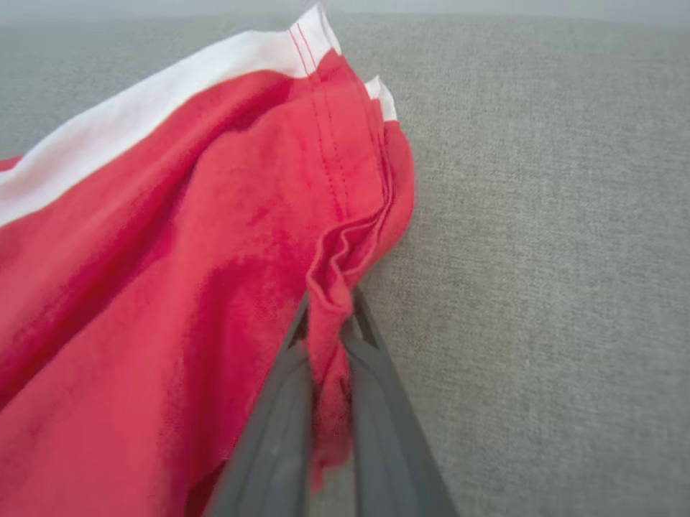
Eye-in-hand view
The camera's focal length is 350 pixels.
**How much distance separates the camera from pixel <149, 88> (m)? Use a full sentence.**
The camera sees pixel <149, 88> at a depth of 0.144 metres.

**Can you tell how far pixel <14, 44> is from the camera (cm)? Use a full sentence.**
Pixel <14, 44> has a depth from the camera of 26.7 centimetres.

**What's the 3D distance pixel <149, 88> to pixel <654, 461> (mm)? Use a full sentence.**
The actual distance between pixel <149, 88> and pixel <654, 461> is close to 210 millimetres.

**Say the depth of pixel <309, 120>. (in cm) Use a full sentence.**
Along the camera's viewing axis, pixel <309, 120> is 13.8 centimetres out.

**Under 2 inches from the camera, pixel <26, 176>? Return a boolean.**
False

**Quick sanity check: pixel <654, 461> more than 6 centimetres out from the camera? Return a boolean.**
True

